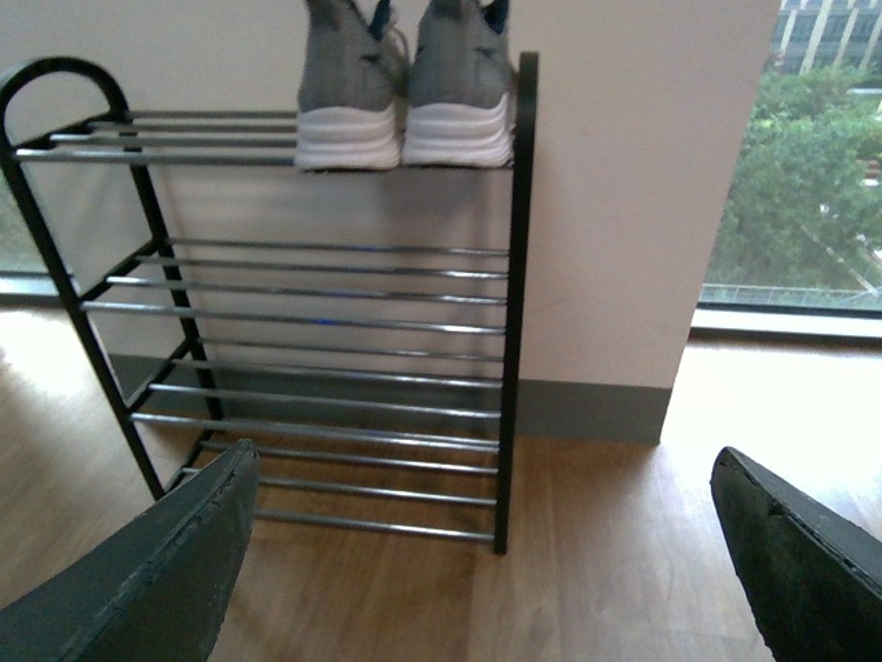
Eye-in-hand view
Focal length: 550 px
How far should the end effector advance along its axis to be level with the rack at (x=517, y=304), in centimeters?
35 centimeters

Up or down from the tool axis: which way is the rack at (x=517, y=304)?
down

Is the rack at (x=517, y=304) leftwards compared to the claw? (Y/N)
N

